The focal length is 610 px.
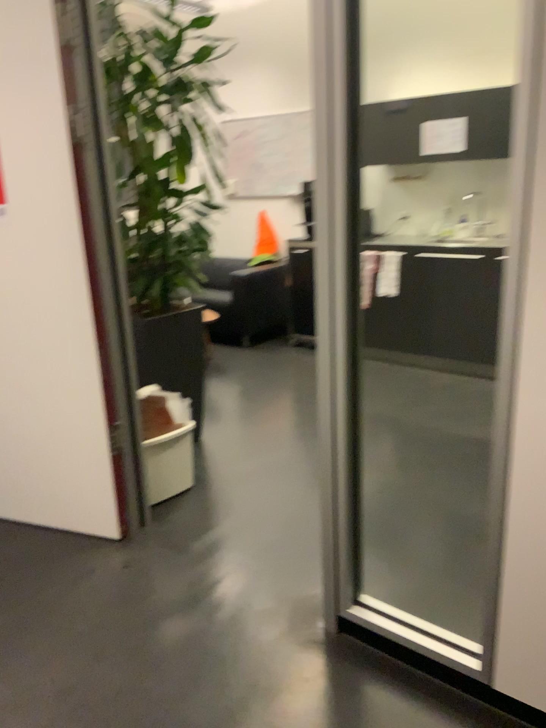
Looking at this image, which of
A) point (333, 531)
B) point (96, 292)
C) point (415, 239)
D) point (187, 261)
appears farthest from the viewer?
point (415, 239)

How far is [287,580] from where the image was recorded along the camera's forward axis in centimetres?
212

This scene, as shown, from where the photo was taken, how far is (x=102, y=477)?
236cm

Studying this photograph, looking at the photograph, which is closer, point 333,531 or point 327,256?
point 327,256

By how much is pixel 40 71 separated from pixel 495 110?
309 cm

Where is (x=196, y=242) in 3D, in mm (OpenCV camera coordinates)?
(-377, -570, 3035)

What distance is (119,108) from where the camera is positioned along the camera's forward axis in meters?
2.84

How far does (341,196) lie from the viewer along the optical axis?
1.48 m

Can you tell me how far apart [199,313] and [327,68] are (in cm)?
188

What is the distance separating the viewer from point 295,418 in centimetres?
362

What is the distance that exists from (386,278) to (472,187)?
938 millimetres

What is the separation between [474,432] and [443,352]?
114cm

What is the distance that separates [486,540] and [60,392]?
5.22 ft

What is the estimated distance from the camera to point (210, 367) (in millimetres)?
4531

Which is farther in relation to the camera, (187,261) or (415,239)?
(415,239)

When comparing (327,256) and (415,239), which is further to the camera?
(415,239)

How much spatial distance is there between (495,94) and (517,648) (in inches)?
143

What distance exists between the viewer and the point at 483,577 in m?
2.03

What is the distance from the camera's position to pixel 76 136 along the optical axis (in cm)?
205

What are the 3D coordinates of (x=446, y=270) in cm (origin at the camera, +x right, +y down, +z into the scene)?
(119, -58, 414)

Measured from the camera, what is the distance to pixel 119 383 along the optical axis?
233cm

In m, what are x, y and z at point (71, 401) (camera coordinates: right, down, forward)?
(-0.76, 0.17, 2.32)

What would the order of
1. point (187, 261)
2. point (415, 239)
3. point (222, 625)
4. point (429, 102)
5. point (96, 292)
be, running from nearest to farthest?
point (222, 625)
point (96, 292)
point (187, 261)
point (429, 102)
point (415, 239)
